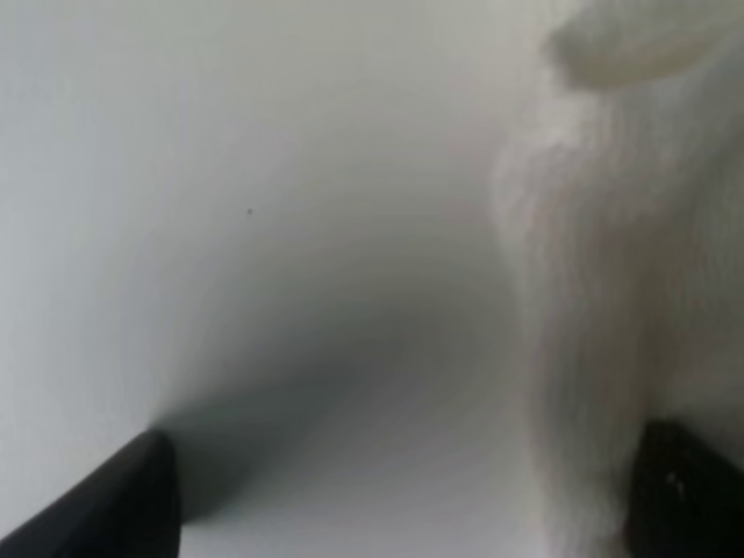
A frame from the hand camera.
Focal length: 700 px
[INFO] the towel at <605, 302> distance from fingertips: 44mm
